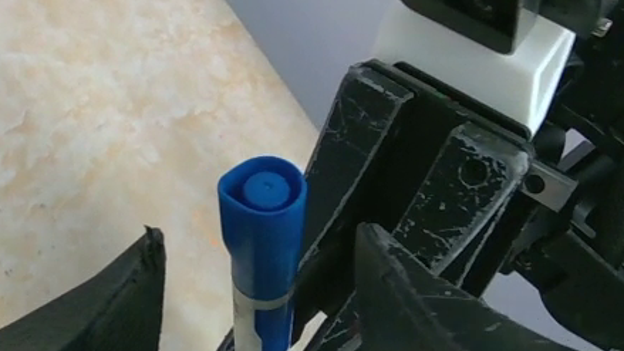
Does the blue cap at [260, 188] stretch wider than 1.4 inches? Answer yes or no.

No.

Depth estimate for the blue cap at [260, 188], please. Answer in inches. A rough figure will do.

5 inches.

